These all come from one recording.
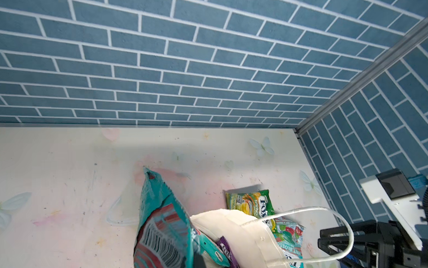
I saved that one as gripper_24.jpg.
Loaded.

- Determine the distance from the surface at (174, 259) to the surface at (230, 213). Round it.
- around 10 inches
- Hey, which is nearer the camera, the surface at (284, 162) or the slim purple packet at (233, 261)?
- the slim purple packet at (233, 261)
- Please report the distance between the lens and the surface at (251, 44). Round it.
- around 21 inches
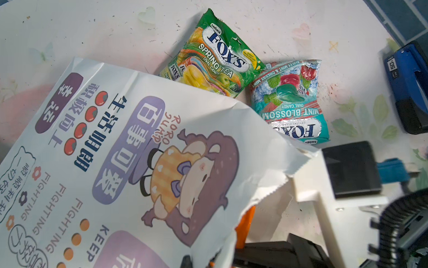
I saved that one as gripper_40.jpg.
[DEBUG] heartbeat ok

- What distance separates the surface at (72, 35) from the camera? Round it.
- around 12 inches
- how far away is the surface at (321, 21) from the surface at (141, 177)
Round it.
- around 18 inches
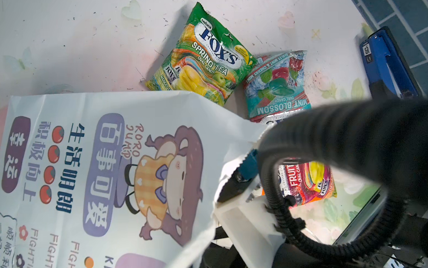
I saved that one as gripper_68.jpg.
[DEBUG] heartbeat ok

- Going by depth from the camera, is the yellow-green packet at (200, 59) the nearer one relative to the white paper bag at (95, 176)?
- no
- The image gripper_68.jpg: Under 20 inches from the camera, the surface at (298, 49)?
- yes
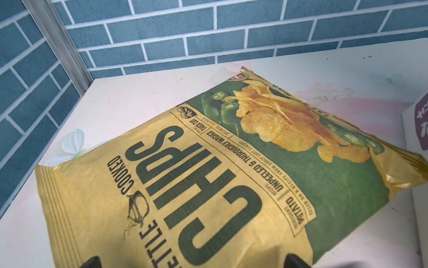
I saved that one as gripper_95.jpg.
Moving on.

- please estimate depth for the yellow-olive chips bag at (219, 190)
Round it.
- around 5 inches
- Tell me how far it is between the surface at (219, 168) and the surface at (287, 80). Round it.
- around 10 inches
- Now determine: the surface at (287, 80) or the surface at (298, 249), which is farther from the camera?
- the surface at (287, 80)
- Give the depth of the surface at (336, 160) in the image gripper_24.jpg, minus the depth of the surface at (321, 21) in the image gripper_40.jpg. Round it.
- 16 inches
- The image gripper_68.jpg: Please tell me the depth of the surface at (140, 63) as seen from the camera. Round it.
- around 13 inches
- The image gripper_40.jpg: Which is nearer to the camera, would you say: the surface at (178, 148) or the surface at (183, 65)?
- the surface at (178, 148)
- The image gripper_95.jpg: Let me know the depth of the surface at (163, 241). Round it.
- around 4 inches
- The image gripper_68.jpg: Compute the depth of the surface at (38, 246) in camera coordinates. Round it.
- around 5 inches
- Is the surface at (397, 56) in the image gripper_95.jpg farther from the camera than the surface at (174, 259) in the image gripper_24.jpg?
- yes
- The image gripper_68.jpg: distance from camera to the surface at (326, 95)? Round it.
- around 17 inches
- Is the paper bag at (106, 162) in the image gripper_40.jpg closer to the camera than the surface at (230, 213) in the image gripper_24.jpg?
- yes
